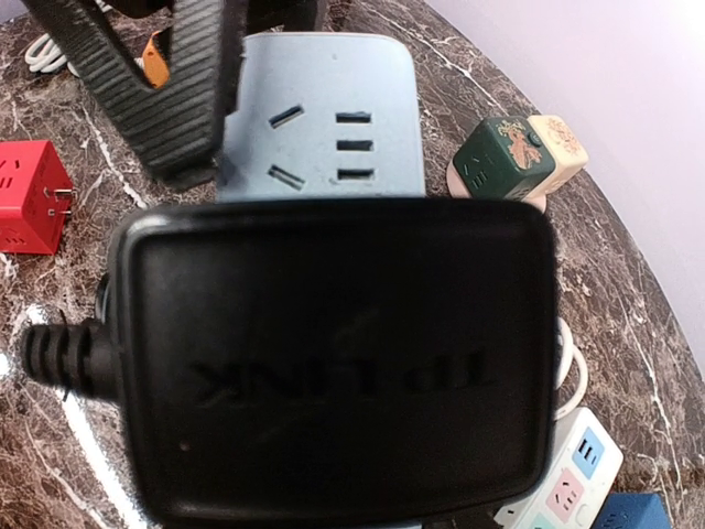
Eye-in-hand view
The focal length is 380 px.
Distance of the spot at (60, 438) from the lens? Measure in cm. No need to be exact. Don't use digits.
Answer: Seventeen centimetres.
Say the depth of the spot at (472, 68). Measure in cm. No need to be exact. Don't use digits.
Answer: Forty-four centimetres.
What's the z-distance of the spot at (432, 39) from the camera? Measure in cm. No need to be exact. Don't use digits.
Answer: Forty-five centimetres.
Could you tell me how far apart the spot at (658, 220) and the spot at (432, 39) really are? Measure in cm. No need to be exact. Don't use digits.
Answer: Forty-one centimetres.
